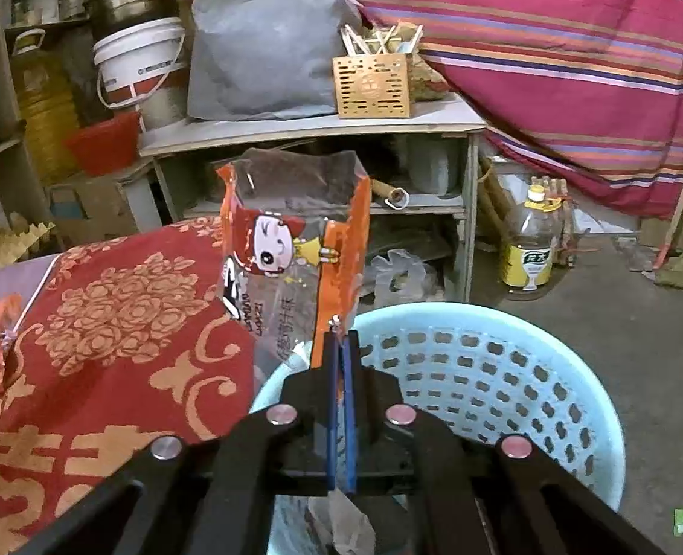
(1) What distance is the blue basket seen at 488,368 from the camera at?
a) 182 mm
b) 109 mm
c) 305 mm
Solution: c)
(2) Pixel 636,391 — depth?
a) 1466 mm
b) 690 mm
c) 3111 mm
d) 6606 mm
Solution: b)
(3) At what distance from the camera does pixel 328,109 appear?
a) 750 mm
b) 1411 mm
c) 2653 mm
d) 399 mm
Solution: a)
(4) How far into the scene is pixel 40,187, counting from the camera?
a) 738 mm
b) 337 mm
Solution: a)
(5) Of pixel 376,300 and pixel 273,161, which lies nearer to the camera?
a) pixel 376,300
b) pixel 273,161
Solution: b)
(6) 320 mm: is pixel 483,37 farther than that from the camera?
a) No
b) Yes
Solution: b)
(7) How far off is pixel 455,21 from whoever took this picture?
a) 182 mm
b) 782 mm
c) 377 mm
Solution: b)
